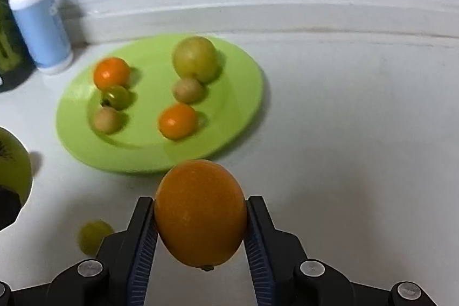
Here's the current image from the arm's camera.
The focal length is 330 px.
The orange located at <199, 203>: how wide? 3.1 cm
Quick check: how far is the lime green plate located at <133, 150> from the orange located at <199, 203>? 20.3 cm
